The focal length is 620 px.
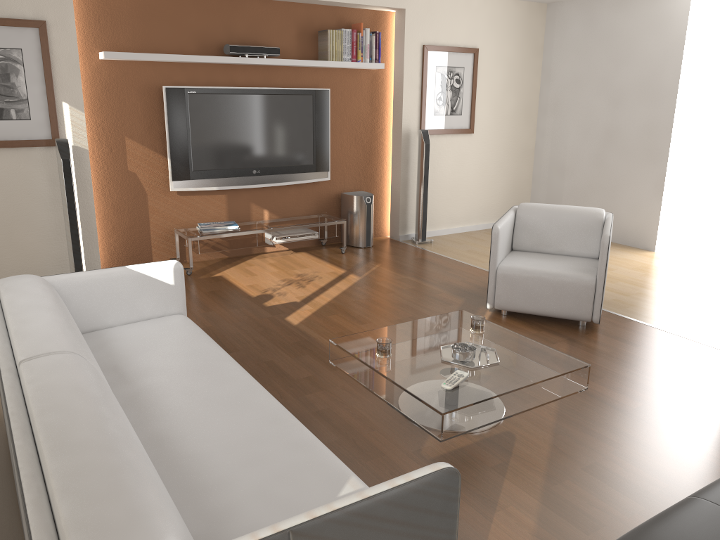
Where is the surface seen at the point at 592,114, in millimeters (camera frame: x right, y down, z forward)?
(2506, -1672, 6723)

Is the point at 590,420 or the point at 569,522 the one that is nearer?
the point at 569,522

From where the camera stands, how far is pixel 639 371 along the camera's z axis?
3.56m

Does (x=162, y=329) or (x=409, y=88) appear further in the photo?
(x=409, y=88)

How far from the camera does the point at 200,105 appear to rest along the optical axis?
17.6 ft

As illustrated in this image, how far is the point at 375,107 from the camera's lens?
6.43m

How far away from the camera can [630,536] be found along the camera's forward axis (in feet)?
5.74

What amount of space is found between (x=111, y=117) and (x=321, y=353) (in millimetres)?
2843

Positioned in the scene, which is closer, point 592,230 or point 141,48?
point 592,230

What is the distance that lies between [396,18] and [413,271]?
2.61 m

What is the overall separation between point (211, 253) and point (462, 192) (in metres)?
2.89

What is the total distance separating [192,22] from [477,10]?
2.99 metres

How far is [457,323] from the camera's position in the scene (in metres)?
3.44

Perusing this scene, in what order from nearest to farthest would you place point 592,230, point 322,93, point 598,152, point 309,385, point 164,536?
point 164,536 < point 309,385 < point 592,230 < point 322,93 < point 598,152

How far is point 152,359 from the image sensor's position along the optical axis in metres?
2.74

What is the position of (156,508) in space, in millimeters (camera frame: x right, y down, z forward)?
(-418, 490, 1280)

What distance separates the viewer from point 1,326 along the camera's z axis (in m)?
2.33

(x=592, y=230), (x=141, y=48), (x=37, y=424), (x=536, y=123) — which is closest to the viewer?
(x=37, y=424)

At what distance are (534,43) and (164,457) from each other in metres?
6.49

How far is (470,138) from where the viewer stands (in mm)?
6885

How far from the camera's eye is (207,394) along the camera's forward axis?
2419 mm

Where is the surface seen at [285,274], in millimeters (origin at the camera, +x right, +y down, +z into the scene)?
(-647, 39, 5387)

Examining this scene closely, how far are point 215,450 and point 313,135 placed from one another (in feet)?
14.4
